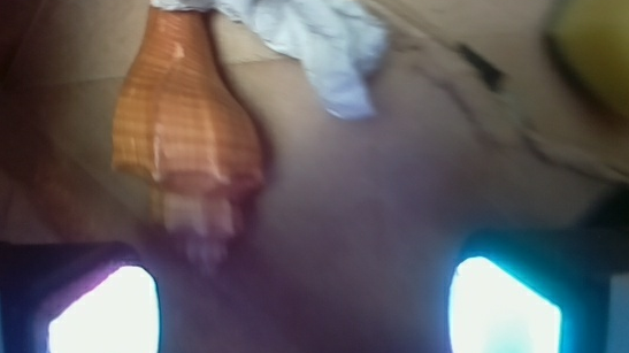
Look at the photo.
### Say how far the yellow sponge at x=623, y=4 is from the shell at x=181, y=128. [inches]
Best guess: 3.4 inches.

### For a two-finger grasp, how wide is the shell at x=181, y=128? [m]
I'd say 0.030 meters.

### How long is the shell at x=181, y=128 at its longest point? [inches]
That's around 1.9 inches.

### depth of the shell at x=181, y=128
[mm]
Estimated at 78 millimeters.

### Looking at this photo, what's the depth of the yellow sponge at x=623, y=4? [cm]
6.0 centimeters, roughly.

